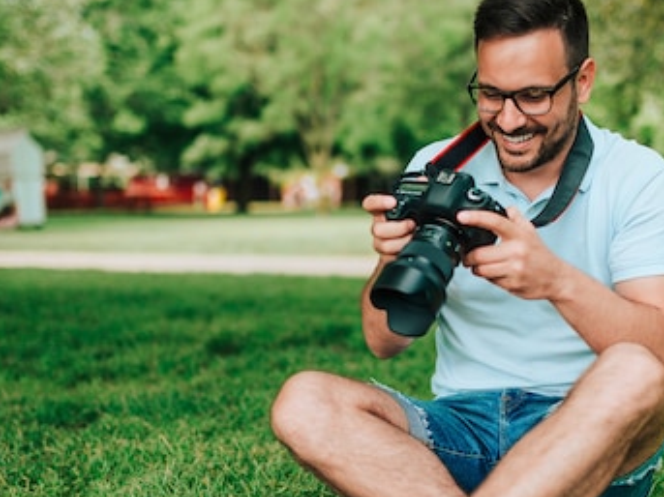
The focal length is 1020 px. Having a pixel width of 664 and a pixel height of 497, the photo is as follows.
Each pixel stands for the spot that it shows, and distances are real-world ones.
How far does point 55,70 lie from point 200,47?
9417 millimetres

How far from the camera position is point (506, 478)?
2182mm

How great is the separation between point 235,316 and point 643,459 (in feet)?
16.6

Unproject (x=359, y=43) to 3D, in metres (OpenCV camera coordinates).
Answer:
(0.83, -6.19, 30.95)

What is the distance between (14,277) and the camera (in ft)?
34.6

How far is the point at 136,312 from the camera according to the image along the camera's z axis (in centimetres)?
759

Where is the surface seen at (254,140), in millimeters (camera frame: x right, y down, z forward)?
(-2514, -3548, 33817)

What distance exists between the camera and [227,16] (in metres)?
31.5

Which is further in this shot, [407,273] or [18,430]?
[18,430]

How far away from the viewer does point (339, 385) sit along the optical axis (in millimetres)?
2548

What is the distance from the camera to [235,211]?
35.7 meters

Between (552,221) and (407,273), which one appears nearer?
(407,273)

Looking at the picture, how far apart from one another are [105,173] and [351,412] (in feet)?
144

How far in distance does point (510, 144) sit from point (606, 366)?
0.65m

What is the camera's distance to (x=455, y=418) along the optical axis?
268 cm

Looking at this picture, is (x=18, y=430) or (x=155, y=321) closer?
(x=18, y=430)

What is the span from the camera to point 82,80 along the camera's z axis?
24.9m

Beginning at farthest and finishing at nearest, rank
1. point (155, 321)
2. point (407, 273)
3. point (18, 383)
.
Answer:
point (155, 321) > point (18, 383) > point (407, 273)

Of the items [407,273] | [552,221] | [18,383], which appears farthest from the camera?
[18,383]

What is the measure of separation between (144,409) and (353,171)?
3309 centimetres

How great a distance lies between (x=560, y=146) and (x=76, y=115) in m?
24.9

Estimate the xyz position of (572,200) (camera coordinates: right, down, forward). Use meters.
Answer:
(0.61, -0.12, 2.55)

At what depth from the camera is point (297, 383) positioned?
100 inches
